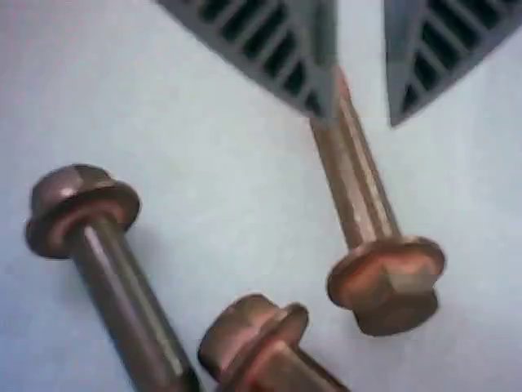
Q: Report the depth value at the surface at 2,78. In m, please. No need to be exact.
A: 0.14 m
